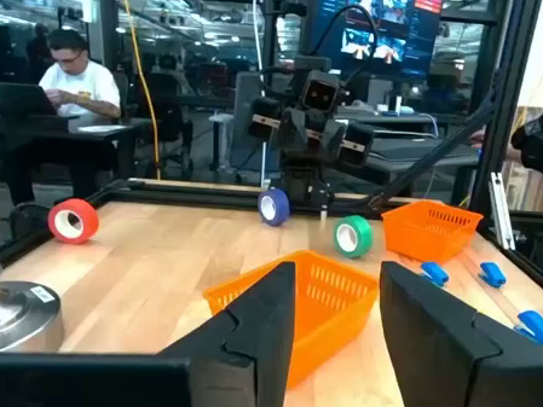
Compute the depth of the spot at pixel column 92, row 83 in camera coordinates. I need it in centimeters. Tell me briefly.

The range from the camera to the spot at pixel column 92, row 83 is 259.6 cm.

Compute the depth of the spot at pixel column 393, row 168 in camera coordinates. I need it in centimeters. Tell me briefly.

The range from the camera to the spot at pixel column 393, row 168 is 95.6 cm.

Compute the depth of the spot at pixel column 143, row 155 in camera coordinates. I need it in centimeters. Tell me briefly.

The range from the camera to the spot at pixel column 143, row 155 is 282.0 cm.

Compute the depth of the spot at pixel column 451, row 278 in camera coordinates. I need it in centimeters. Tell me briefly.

The range from the camera to the spot at pixel column 451, row 278 is 53.8 cm.

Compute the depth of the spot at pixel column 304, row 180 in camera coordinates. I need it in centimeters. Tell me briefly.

The range from the camera to the spot at pixel column 304, row 180 is 74.0 cm.

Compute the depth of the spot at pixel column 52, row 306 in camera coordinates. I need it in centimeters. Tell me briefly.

The range from the camera to the spot at pixel column 52, row 306 is 37.6 cm.

